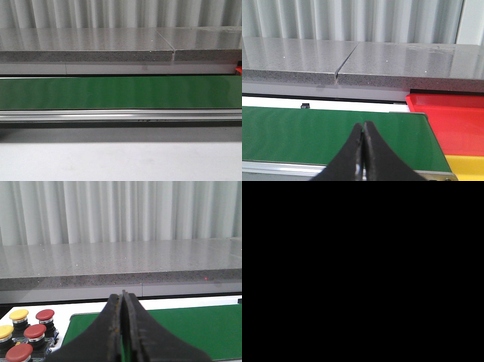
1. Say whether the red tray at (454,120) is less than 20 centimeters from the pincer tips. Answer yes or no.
No.
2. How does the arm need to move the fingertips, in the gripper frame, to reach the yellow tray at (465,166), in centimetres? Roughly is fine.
18 centimeters to the right, then 17 centimeters down, then 16 centimeters forward.
